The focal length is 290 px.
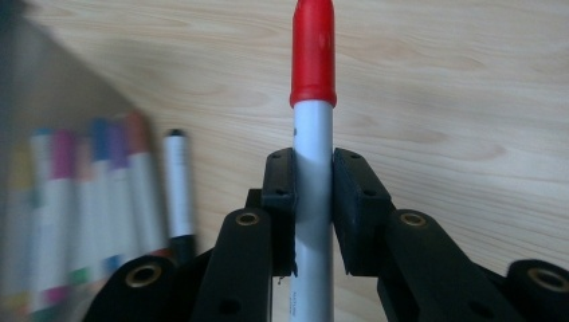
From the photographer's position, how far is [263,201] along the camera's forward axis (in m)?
0.08

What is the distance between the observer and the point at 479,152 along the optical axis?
0.18 metres

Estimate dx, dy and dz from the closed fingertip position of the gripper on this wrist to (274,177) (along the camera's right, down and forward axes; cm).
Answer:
(-1.2, -0.1, -2.6)

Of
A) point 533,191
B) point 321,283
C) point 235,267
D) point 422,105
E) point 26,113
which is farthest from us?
point 26,113

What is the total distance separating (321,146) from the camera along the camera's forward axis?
0.10 metres

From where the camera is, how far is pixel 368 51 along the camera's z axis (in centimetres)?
22.7

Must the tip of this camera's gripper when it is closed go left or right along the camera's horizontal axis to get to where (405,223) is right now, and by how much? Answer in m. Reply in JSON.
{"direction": "right", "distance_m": 0.021}

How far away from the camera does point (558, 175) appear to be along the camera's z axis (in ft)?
0.55

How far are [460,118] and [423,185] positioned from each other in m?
0.05

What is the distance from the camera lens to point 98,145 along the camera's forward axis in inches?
9.68

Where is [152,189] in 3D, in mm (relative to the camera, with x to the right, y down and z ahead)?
(-102, 23, 225)

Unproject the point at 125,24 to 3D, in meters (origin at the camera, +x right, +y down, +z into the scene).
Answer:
(-0.176, -0.151, 0.321)

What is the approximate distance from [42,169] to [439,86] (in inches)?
12.63

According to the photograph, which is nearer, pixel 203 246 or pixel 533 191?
pixel 533 191

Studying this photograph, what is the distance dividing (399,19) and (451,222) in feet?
0.52

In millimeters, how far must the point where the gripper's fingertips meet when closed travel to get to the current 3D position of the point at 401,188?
103

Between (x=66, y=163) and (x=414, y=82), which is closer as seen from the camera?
(x=414, y=82)

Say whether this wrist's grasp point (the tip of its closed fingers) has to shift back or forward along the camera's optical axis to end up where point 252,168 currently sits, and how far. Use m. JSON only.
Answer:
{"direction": "forward", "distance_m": 0.111}

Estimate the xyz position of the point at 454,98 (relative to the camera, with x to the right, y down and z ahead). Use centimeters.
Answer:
(11.6, -4.2, 19.7)

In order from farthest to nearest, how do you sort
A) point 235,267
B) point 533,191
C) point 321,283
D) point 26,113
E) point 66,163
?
point 26,113 → point 66,163 → point 533,191 → point 321,283 → point 235,267

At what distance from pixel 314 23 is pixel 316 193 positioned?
0.06 meters

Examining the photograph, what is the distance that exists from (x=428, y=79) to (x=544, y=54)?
7.1 centimetres

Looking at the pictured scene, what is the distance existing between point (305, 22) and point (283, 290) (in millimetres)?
160

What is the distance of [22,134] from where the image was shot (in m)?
0.28

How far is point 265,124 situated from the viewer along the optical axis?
9.14 inches

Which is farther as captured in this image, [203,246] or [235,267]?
[203,246]

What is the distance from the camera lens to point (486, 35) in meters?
0.20
